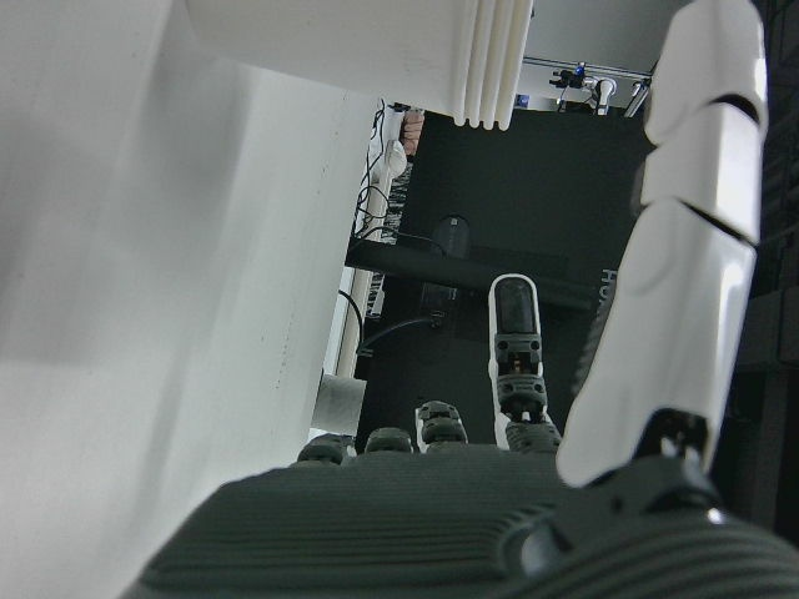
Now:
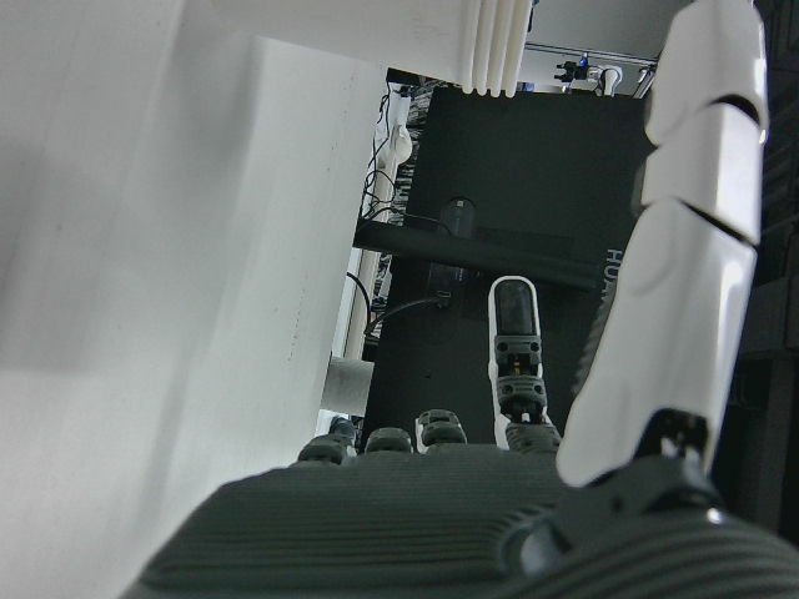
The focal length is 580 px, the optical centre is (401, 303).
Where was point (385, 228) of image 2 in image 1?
[377, 248]
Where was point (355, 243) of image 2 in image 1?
[347, 262]
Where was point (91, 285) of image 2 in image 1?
[60, 330]
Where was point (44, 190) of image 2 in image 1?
[6, 235]
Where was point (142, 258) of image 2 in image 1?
[118, 298]
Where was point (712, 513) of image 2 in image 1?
on the gripper
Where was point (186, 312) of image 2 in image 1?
[166, 349]
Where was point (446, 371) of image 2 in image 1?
[439, 391]
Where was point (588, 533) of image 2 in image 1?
on the gripper
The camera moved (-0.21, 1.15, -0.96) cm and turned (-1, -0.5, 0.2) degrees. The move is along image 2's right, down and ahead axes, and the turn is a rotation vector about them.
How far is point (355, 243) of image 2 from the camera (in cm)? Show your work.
Match in image 1: (347, 262)
Lens distortion: small
Without the rotation = (347, 262) rotated by (1, 0.5, -0.2) degrees = (352, 252)
Disparity in y = 252 - 243 = 9 px, too small to triangulate
Depth ~ 65.2 cm
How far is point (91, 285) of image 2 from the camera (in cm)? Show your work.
Match in image 1: (60, 330)
Lens distortion: small
Without the rotation = (60, 330) rotated by (1, 0.5, -0.2) degrees = (67, 321)
Disparity in y = 321 - 285 = 36 px
Pixels from centre = 321 - 303 = 18 px
Depth = (focal length * move down - pixels from centre * move ahead) / disparity = (580 * 1.15 - 18 * (-0.96)) / 36 = (667 - (-17.28)) / 36 = 684.28 / 36 = 19.0 cm
